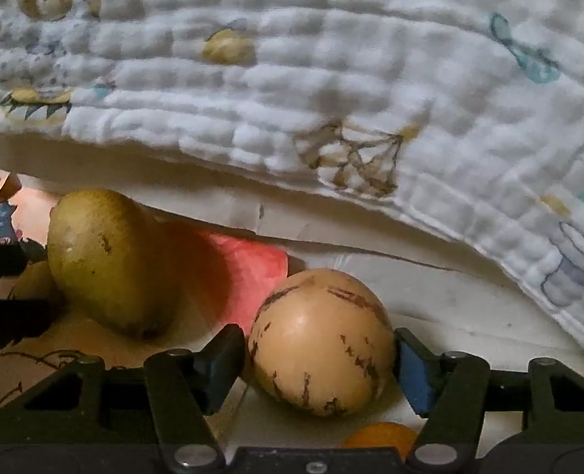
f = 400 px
### Give me the depth of the melon at <322, 343>. (in centimeters) Number only.
11.0

### how far away is the orange at <381, 437> from the camera in this shot
(in centimeters) Number only.
11.0

### Is the spot at pixel <188, 104> further away from the camera than the spot at pixel <264, 460>? Write 1 for yes and 0 for no.
1

### So how far away from us is the spot at pixel <523, 275> in this picture (centimeters)? Number only.
11.0

### What's the depth of the spot at pixel <374, 442> in this frame (centimeters)? Number only.
11.0

### depth from camera for the spot at pixel <465, 165>
(in centimeters) Number only.
10.3

